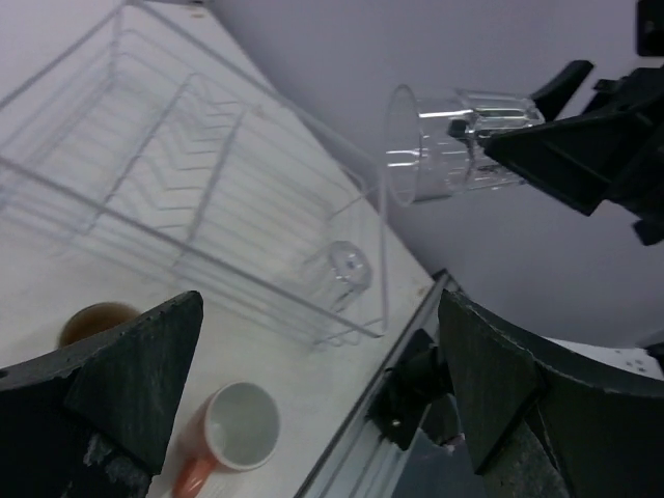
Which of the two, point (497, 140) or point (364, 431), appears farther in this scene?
point (364, 431)

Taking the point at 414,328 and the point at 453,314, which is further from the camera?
the point at 414,328

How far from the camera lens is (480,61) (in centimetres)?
64.1

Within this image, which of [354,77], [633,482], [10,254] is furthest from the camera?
[354,77]

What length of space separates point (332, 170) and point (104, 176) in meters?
0.409

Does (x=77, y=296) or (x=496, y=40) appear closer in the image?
(x=77, y=296)

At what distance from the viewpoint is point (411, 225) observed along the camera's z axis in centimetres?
81.2

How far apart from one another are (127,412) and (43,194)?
40.5 cm

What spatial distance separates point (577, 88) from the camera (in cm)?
31.6

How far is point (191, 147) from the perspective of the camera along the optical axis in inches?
22.34

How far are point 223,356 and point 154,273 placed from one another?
0.117 meters

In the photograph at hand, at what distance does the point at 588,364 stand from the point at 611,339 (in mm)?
778

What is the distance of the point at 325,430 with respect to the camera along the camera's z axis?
465mm

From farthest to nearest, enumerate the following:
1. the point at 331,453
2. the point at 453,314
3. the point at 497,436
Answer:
the point at 331,453, the point at 453,314, the point at 497,436

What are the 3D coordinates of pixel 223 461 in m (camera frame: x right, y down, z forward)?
(-0.085, 0.155, 0.297)

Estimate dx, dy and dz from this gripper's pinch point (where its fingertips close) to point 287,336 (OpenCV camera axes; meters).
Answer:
(-0.054, 0.080, 0.353)

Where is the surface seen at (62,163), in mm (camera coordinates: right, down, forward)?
(-299, -96, 434)

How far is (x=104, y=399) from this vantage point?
0.286ft

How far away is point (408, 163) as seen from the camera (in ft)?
0.943

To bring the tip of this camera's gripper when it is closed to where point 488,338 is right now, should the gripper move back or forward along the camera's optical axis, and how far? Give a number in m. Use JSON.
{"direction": "back", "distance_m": 0.049}

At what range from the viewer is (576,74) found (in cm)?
31.1

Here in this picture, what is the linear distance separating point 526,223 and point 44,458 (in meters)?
0.746

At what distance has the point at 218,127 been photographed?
2.055 ft

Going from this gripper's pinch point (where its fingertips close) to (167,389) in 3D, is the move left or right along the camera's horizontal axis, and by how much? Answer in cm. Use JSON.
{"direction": "left", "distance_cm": 4.3}

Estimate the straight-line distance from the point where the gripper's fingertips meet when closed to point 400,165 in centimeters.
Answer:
17.7

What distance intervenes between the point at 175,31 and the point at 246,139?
0.237 metres

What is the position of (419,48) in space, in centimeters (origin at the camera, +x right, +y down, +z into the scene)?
(13.7, -34.4, 67.7)
